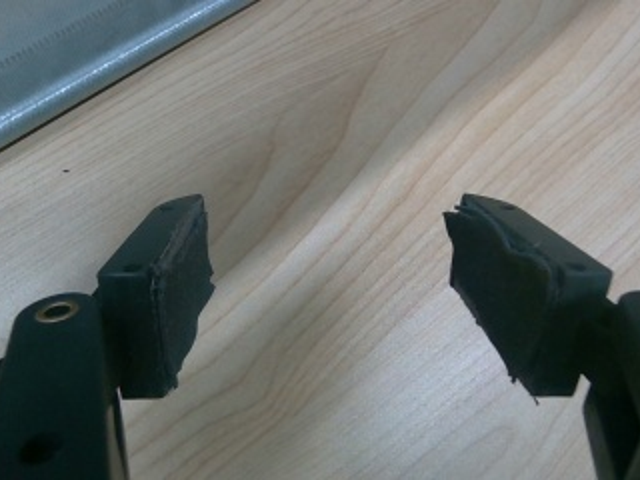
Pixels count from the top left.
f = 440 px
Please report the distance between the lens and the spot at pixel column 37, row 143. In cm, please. 15.0
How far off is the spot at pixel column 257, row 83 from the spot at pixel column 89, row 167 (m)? 0.069
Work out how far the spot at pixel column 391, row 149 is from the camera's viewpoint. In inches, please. 6.5
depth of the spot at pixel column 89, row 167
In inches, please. 5.9
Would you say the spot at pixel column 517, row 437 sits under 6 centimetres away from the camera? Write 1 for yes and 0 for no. 0
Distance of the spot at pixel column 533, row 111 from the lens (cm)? 17.8
